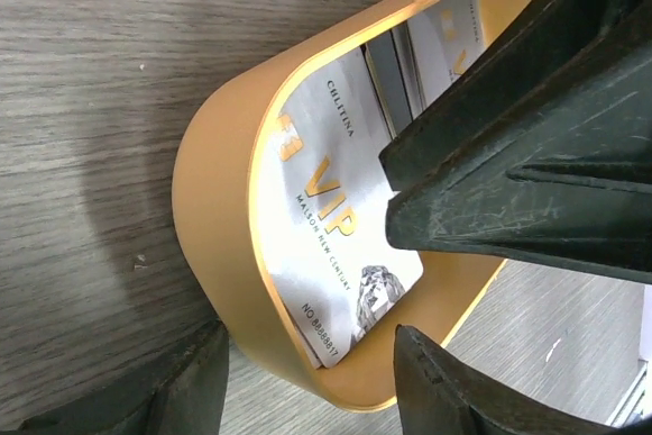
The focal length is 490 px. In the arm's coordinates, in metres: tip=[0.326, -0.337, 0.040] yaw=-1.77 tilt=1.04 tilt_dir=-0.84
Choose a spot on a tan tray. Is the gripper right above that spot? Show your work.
Tan tray: at (232, 124)
Spot straight below the gripper: (309, 331)
Error right in the picture ≈ -0.036 m
Error up in the picture ≈ 0.055 m
Picture right, in the arm's axes = (cos(yaw), sin(yaw)) = (cos(-1.77), sin(-1.77)) = (-0.198, -0.980)
Picture up, in the arm's axes = (-sin(yaw), cos(yaw)) = (0.980, -0.198)
Move = error right × picture right + error up × picture up = -0.036 × (-0.198, -0.980) + 0.055 × (0.980, -0.198) = (0.061, 0.024) m
Goal = tip + move = (0.326, -0.337) + (0.061, 0.024) = (0.387, -0.313) m
Distance to move = √(0.061² + 0.024²) = 0.066 m
Lined up (within 0.02 m)? 0.066 ≥ 0.02, so no
